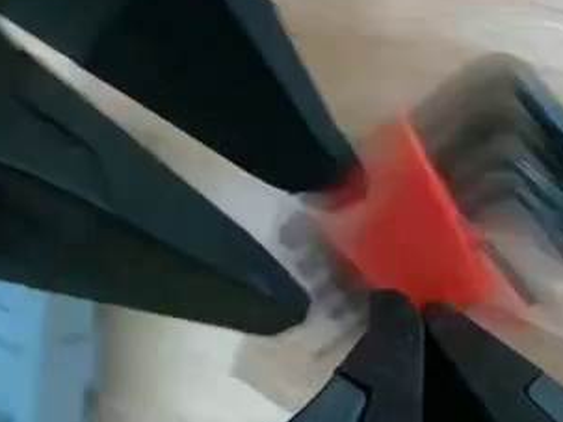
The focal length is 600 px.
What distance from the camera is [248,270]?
0.337 ft

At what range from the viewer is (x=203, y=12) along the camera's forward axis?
0.12 meters

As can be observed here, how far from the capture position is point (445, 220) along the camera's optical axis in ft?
0.37

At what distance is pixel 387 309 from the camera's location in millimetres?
97

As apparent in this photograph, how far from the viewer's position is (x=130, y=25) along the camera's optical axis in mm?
122

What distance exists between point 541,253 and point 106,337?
121 mm

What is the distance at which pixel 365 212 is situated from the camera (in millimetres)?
122

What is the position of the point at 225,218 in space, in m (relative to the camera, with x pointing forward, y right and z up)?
(0.100, -0.009, -0.001)

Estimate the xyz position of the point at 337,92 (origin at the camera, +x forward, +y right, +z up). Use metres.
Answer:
(0.127, 0.012, 0.025)

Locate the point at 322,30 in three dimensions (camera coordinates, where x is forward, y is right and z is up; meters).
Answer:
(0.129, 0.009, 0.038)

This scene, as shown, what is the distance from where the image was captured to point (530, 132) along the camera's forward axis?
10.4 cm

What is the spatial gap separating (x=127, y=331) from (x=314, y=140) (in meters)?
0.08

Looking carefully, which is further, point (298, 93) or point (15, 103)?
point (298, 93)

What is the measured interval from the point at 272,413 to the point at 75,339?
0.182 feet

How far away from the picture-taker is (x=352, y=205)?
125 mm

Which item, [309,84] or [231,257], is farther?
[309,84]

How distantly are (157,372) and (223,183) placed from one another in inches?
2.14

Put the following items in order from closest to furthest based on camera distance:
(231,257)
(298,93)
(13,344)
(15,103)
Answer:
(15,103) → (231,257) → (298,93) → (13,344)

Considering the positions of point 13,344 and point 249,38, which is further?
point 13,344

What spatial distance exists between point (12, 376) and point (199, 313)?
10.7cm

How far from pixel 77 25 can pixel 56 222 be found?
5.9cm

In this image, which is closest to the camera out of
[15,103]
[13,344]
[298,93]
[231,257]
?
[15,103]

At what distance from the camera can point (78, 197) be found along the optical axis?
80 mm
